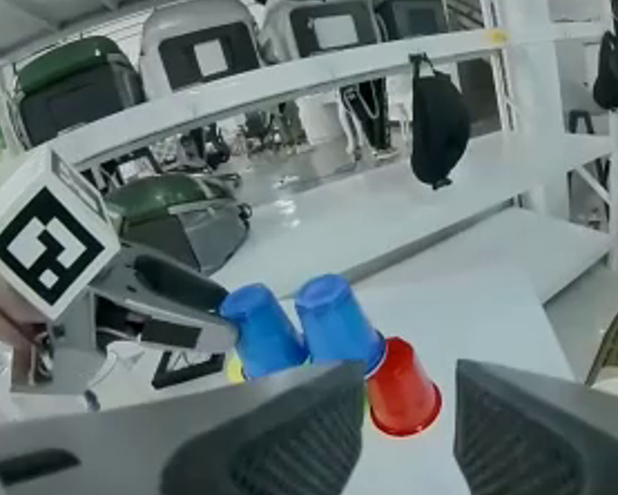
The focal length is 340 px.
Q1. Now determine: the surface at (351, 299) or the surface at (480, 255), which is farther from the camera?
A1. surface at (480, 255)

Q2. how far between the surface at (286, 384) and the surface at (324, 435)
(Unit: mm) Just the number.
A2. 23

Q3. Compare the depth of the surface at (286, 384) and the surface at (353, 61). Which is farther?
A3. surface at (353, 61)

